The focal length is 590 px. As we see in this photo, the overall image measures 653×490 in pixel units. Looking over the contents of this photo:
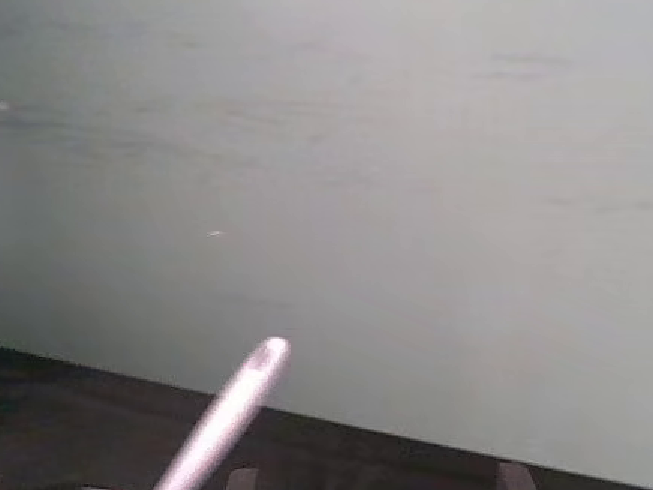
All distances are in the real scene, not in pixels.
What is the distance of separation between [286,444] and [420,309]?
0.353m

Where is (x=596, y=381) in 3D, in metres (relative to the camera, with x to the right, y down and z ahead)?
(0.333, 0.168, 0.711)

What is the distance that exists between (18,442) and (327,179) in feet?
1.450

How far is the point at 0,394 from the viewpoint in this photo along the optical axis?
47.6 cm

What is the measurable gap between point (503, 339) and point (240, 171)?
39.4 cm

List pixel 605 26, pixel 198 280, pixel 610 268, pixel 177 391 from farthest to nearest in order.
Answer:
pixel 198 280 > pixel 610 268 > pixel 605 26 > pixel 177 391

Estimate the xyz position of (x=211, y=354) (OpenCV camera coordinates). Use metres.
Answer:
(-0.166, 0.159, 0.855)

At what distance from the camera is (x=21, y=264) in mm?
906

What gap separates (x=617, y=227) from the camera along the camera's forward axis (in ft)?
2.141

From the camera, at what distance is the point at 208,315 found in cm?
83.7

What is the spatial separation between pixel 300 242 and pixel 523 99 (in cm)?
31.7

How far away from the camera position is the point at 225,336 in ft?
2.756

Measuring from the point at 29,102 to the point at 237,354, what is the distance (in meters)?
0.451

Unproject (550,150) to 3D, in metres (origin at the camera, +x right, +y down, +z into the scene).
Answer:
(0.247, -0.104, 0.650)

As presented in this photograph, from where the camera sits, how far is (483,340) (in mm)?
737

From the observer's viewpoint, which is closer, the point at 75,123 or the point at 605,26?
the point at 605,26

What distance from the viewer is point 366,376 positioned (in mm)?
797

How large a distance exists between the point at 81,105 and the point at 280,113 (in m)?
0.282

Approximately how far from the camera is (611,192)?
64.4 centimetres

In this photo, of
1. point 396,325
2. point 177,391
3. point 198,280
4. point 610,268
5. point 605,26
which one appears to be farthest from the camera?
point 198,280

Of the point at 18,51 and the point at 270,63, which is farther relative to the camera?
the point at 18,51

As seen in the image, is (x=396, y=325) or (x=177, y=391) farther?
(x=396, y=325)

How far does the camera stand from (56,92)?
31.59 inches
